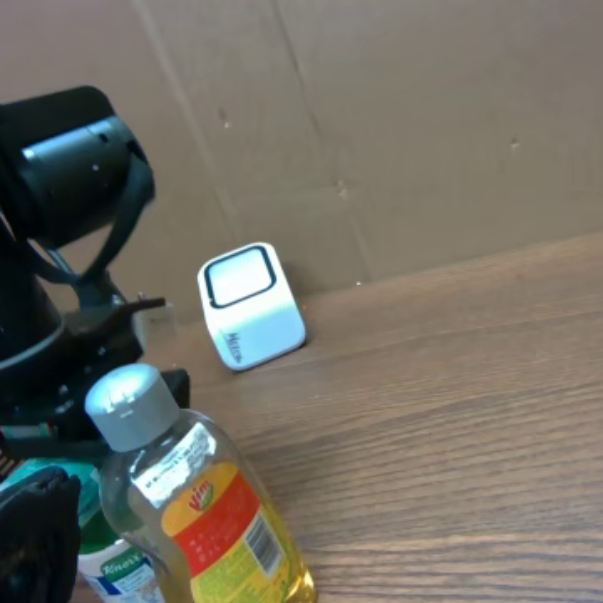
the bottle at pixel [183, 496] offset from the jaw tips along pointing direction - 0.099 m
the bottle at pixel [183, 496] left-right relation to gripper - left
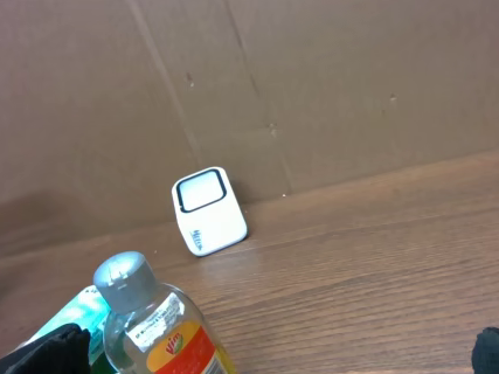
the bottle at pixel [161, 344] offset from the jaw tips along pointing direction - 0.098 m
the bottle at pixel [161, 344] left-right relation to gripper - left
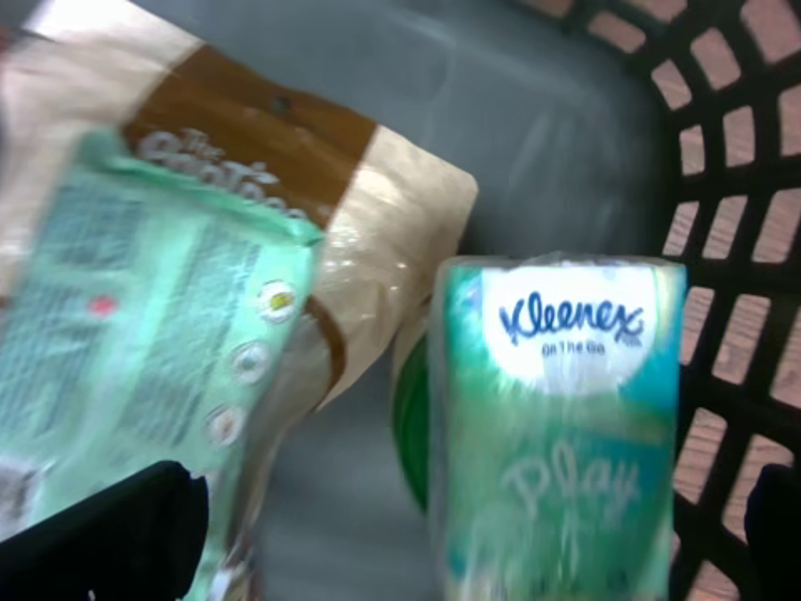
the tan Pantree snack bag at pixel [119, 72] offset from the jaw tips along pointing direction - 0.122 m
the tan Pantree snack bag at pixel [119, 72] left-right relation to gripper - left
